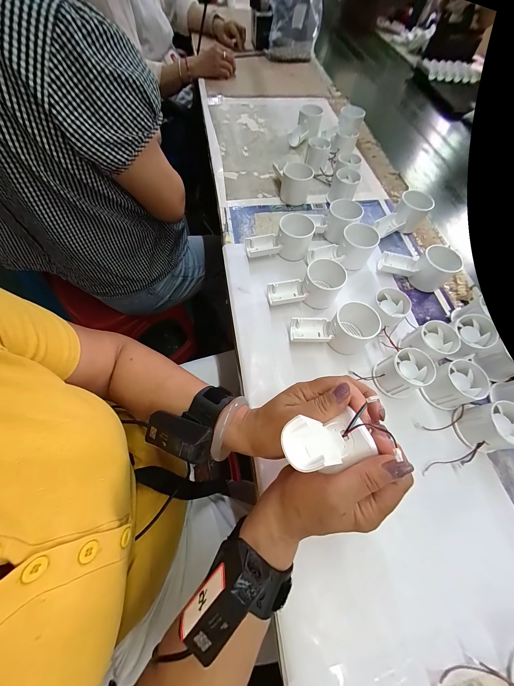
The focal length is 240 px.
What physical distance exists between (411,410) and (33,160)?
600 mm

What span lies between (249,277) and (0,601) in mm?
399

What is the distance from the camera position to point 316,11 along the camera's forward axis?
28.89 inches

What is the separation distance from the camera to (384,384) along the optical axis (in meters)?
0.324

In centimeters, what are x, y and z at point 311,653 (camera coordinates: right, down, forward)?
(5.1, 28.7, 22.2)

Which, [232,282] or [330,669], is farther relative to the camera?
[232,282]

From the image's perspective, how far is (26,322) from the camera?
0.194 m

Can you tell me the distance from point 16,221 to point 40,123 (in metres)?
0.222

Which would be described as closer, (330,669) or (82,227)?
(330,669)

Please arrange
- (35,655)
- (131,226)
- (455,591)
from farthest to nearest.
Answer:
(131,226)
(455,591)
(35,655)

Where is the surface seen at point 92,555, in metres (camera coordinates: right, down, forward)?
(-0.119, 0.154, 0.174)

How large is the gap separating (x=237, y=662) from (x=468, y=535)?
259mm

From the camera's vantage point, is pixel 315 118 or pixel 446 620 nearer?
pixel 446 620

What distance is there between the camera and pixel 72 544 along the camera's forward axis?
0.166 meters

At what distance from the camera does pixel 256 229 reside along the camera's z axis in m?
0.462

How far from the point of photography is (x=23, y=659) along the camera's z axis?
0.131 metres

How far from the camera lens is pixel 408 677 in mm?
215

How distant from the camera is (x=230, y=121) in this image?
2.084 ft

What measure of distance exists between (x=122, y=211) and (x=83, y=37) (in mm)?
215

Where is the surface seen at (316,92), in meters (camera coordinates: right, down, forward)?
(0.193, -0.810, 0.776)

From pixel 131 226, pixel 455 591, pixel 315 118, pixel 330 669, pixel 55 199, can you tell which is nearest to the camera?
pixel 330 669

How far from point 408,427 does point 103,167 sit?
1.778ft

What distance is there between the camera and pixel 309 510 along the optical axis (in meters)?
0.181
